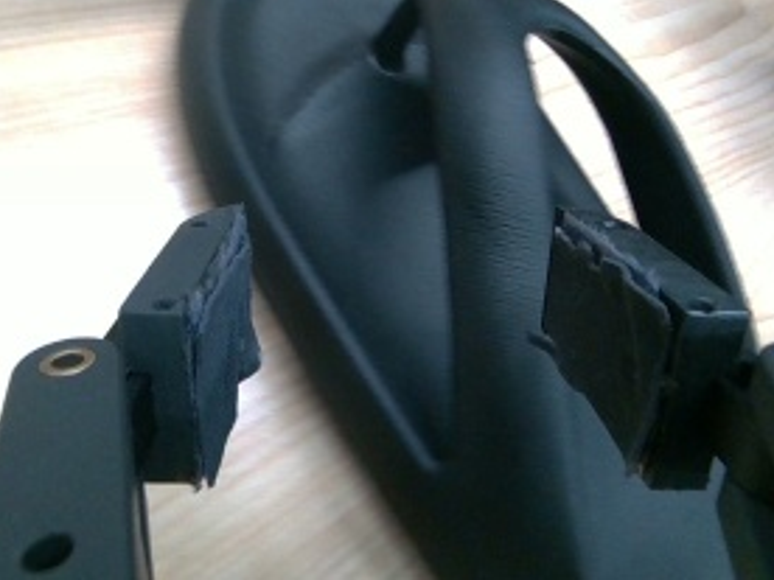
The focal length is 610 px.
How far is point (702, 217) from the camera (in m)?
0.161
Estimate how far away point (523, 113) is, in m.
0.139
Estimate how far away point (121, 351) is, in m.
0.072
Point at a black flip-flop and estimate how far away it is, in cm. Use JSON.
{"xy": [377, 138], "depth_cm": 18.0}
